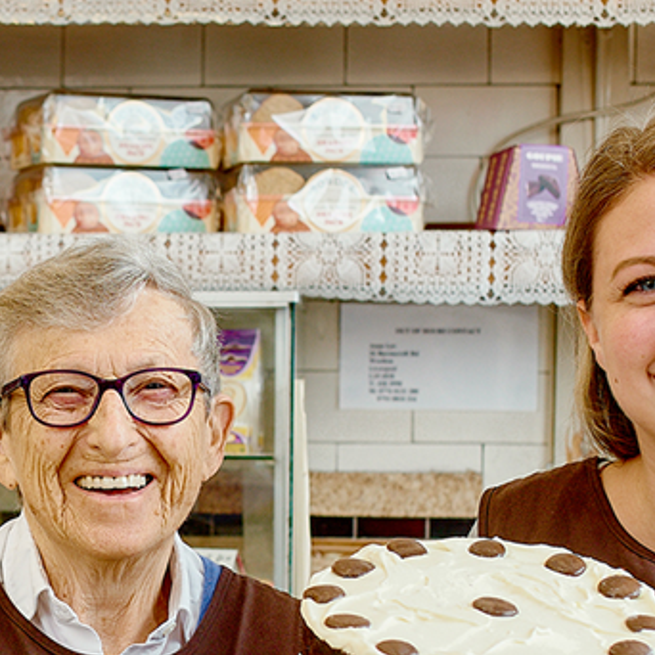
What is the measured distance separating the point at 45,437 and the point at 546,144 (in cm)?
222

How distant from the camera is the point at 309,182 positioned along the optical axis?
3.01 metres

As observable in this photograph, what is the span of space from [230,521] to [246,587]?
1.53m

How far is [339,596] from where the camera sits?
1244 millimetres

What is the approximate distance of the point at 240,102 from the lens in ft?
10.1

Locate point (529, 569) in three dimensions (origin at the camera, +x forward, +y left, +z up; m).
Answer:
(1.26, -0.20, -0.24)

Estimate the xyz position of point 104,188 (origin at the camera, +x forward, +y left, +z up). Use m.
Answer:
(3.02, 0.50, 0.31)

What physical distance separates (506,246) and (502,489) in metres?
1.53

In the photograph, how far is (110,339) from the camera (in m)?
1.40

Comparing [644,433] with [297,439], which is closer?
[644,433]

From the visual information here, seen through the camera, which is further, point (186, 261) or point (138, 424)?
point (186, 261)

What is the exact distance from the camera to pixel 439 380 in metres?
3.40

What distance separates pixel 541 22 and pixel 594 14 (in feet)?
0.39

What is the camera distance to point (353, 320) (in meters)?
3.41

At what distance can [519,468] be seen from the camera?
3393 millimetres

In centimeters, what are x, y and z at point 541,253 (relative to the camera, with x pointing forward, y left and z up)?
(298, -48, 16)

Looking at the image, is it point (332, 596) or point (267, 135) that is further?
point (267, 135)

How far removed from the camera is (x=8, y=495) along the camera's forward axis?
3079 millimetres

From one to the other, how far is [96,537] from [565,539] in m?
0.50

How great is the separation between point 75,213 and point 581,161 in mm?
1257

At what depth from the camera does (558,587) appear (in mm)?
1218
